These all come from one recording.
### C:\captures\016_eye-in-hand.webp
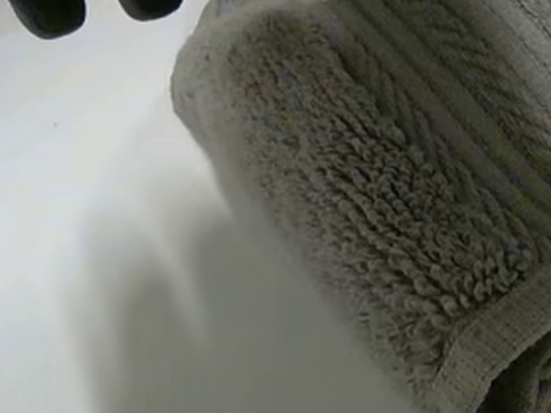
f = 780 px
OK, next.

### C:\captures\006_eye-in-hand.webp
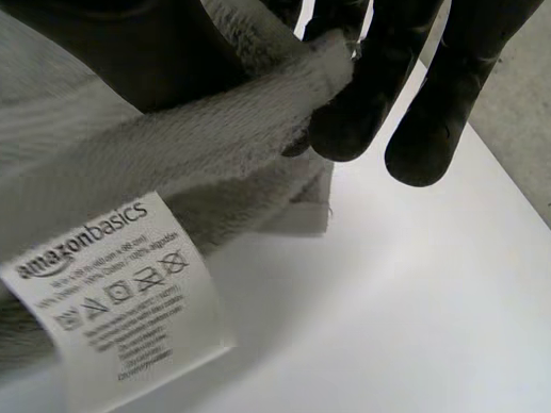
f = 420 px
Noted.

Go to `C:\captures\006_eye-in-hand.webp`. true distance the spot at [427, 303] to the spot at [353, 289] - 6.7 cm.
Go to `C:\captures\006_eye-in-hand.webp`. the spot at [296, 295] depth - 23.9 cm.
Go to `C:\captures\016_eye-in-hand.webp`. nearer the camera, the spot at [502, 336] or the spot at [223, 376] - The spot at [502, 336].
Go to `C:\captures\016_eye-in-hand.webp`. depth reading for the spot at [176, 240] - 21.9 cm.
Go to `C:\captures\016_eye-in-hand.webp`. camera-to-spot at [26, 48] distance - 46.6 cm.
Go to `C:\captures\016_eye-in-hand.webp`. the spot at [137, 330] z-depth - 19.2 cm.
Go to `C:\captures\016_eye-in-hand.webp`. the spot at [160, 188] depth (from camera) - 24.9 cm.
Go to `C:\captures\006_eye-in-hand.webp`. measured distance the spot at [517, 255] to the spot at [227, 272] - 33.4 cm.
